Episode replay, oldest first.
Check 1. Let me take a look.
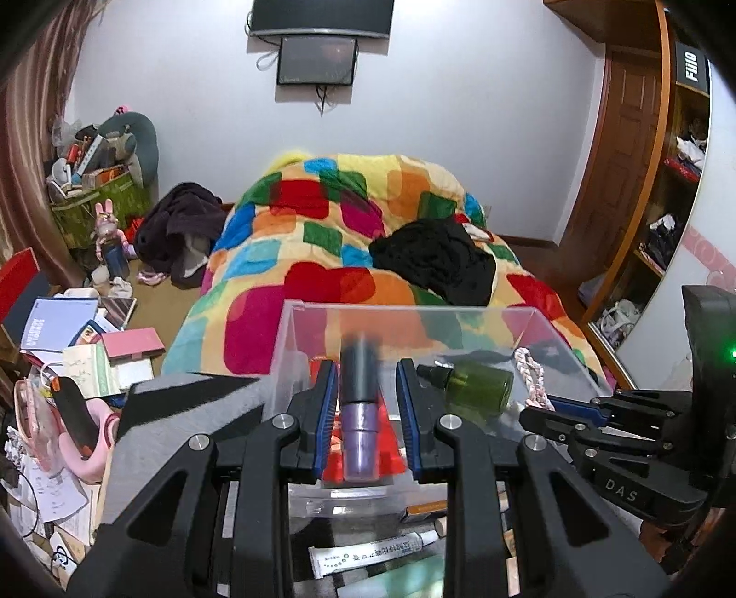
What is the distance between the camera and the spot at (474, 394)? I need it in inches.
8.6
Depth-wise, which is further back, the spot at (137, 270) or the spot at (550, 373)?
spot at (137, 270)
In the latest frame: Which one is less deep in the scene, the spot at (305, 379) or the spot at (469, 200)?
spot at (305, 379)
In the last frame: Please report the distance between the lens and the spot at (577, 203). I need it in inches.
69.2
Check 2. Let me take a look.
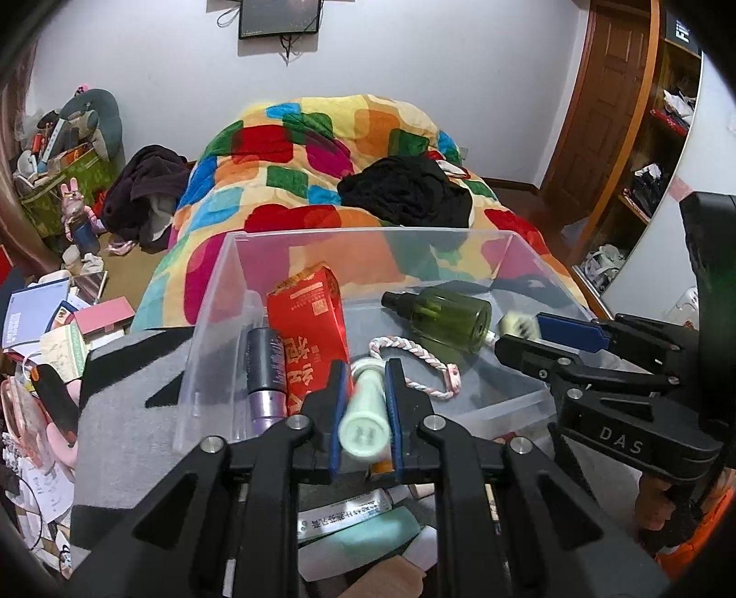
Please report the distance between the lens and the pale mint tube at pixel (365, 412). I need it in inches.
3.1
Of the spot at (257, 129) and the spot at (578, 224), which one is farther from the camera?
spot at (578, 224)
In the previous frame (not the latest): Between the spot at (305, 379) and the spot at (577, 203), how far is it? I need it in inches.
97.5
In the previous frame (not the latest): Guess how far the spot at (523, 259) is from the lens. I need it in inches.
74.6
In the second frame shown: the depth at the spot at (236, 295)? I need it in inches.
7.4
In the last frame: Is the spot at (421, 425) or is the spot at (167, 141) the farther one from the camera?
spot at (167, 141)
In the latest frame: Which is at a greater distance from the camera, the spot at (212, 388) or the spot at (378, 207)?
spot at (378, 207)
